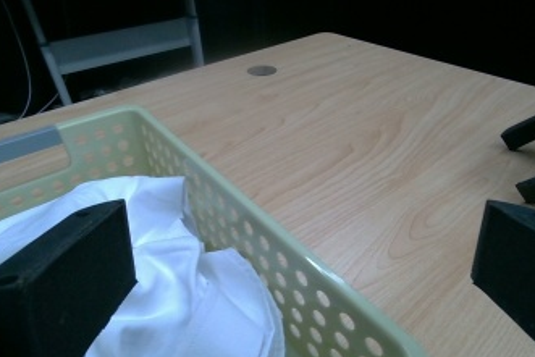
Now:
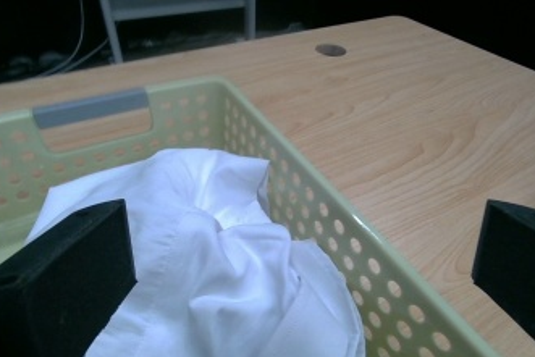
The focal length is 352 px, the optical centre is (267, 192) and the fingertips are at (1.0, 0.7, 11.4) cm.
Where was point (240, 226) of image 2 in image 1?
[149, 243]
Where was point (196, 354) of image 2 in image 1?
out of view
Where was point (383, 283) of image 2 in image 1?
[293, 276]
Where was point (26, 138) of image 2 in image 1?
out of view
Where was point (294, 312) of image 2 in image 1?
[199, 318]
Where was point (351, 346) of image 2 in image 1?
[265, 344]
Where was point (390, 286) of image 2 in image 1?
[298, 277]
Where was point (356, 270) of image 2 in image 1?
[271, 269]
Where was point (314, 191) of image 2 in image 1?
[225, 200]
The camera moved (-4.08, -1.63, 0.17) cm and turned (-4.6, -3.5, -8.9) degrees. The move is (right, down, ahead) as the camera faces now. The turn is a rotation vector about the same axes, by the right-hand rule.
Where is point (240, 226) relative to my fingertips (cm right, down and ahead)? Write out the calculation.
Same point in image 1: (149, 243)
Lens distortion: small
Corrected for the turn = (149, 243) rotated by (4.6, 3.5, 8.9) degrees = (169, 197)
Shift in x = 169 - 240 = -71 px
Pixels from centre = 169 - 267 = -98 px
Depth = (focal length * move right - pixels from centre * move ahead) / shift = (352 * (-4.08) - (-98) * 0.17) / (-71) = (-1436.16 - (-16.66)) / (-71) = -1419.5 / (-71) = 20.0 cm
Right of the camera = (x - centre x) * depth / focal length = (240 - 267) * 20.0 / 352 = -1.5 cm
Down from the camera = (y - centre y) * depth / focal length = (226 - 192) * 20.0 / 352 = 1.9 cm
Offset = (right, down, depth) - fingertips = (-1.5, 1.9, 20.0) - (1.0, 0.7, 11.4) = (-2.5, 1.2, 8.6) cm
Is that point where the fingertips would close? no
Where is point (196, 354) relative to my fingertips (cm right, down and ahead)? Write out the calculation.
Same point in image 1: out of view, so can't triangulate
Depth ≈ 16.7 cm
Right of the camera = (x - centre x) * depth / focal length = (196 - 267) * 16.7 / 352 = -3.4 cm
Down from the camera = (y - centre y) * depth / focal length = (354 - 192) * 16.7 / 352 = 7.7 cm
Offset = (right, down, depth) - fingertips = (-3.4, 7.7, 16.7) - (1.0, 0.7, 11.4) = (-4.4, 7.0, 5.3) cm
Is that point where the fingertips would close? no
